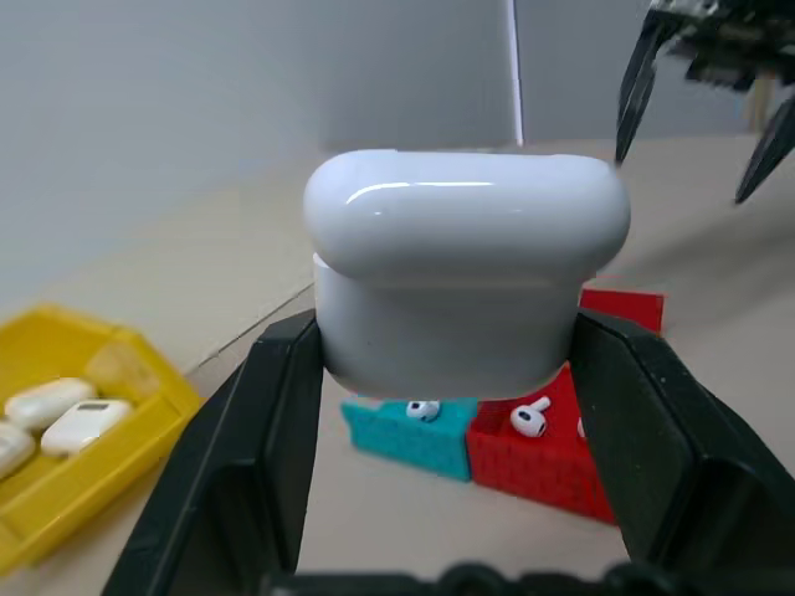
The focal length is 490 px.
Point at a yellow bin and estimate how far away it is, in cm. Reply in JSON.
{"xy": [51, 496], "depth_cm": 23.1}
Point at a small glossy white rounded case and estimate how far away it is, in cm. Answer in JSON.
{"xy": [456, 257], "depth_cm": 7.4}
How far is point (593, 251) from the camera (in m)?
0.074
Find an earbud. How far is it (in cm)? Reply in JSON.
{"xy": [528, 421], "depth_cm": 25.0}
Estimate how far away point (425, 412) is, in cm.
27.2
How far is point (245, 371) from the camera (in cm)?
7.2
